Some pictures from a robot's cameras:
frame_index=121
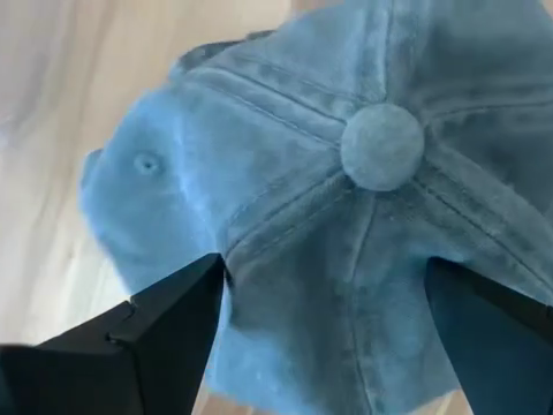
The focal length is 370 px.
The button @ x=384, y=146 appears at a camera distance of 94 millimetres.
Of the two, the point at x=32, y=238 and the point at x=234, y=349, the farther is the point at x=32, y=238.
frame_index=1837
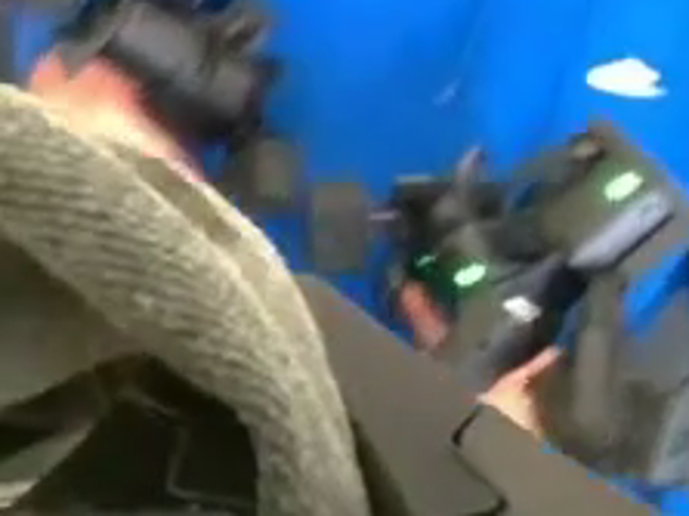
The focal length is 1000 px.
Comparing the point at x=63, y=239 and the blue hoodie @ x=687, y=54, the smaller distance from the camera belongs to the point at x=63, y=239.
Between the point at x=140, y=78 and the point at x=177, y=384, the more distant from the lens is the point at x=140, y=78.
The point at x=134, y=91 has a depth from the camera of 677 millimetres.
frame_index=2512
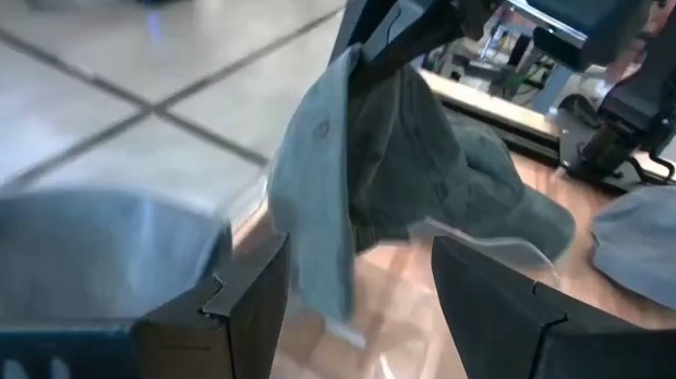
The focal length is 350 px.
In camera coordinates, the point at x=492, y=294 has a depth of 72 millimetres.
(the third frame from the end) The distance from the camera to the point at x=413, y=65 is 95 millimetres.
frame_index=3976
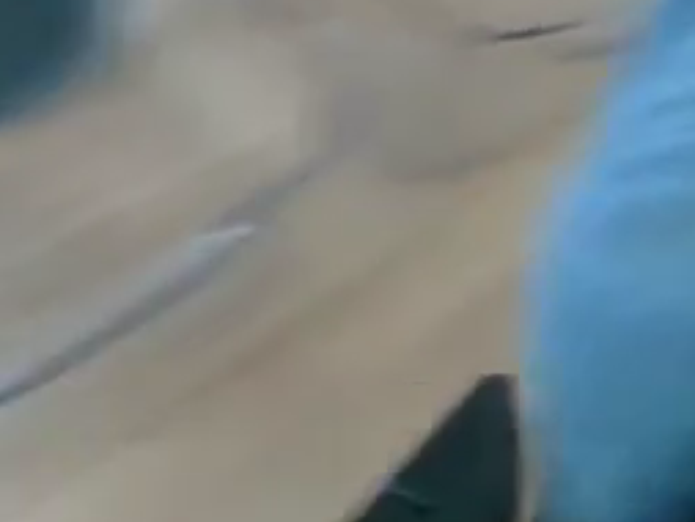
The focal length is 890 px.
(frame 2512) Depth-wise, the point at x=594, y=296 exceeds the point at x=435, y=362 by 82 millimetres.
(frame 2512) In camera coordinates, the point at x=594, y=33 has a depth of 132 millimetres.
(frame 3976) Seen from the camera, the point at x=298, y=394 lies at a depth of 308 millimetres.
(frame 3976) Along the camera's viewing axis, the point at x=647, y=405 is 77 millimetres out.
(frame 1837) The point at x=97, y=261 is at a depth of 78 millimetres.
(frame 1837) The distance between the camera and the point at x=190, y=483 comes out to 64 millimetres.
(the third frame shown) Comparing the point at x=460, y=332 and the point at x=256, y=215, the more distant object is the point at x=256, y=215.
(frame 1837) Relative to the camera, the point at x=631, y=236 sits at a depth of 577 millimetres.
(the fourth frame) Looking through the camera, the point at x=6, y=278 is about 313 millimetres away.
